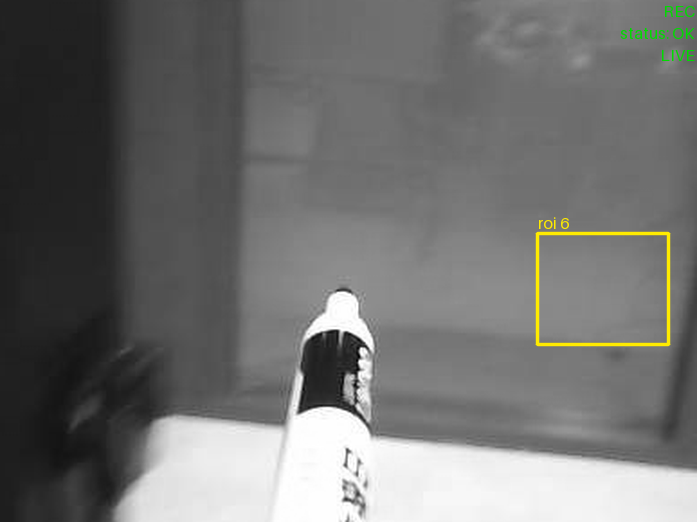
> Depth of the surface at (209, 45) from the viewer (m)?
1.64 m or so.
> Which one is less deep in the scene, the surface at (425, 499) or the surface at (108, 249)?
The surface at (108, 249) is closer to the camera.
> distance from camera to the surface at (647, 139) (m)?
Estimated at 1.69 m.
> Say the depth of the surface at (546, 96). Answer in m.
Close to 1.67 m.
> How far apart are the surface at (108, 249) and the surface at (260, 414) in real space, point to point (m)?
Looks like 1.69 m.
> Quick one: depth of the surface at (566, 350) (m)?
Estimated at 1.83 m.
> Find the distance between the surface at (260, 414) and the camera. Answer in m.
Roughly 1.78 m.
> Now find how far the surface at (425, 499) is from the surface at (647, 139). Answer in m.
I'd say 0.87 m.
